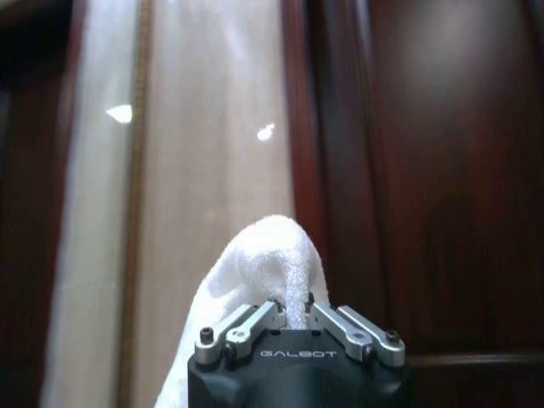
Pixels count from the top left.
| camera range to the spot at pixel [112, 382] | 0.554 m |
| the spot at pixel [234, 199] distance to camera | 0.739 m |
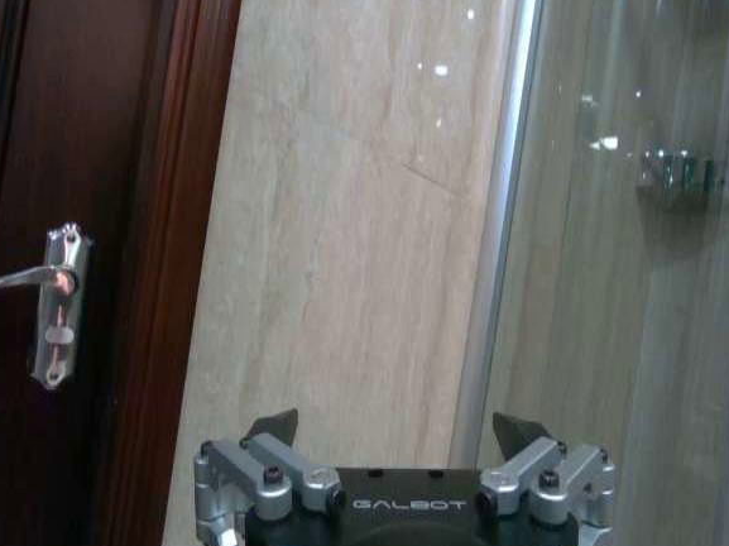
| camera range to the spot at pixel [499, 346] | 0.738 m |
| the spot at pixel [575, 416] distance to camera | 0.619 m |
